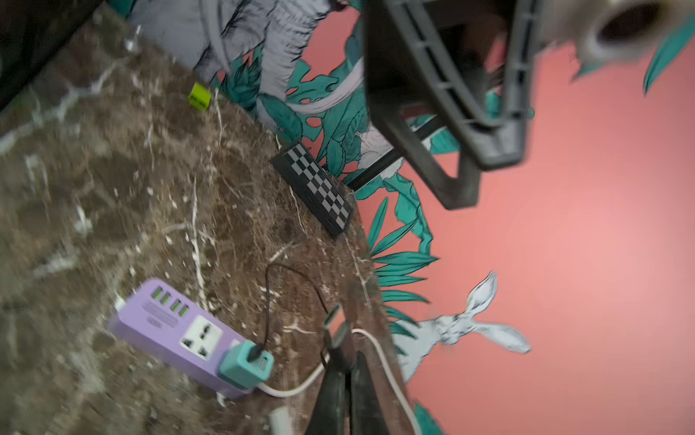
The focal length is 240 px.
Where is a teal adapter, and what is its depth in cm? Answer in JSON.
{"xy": [244, 373], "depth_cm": 24.6}
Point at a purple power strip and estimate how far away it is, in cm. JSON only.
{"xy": [160, 322], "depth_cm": 24.2}
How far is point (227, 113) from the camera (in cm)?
53.0
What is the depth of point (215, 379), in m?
0.262
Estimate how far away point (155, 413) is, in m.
0.232
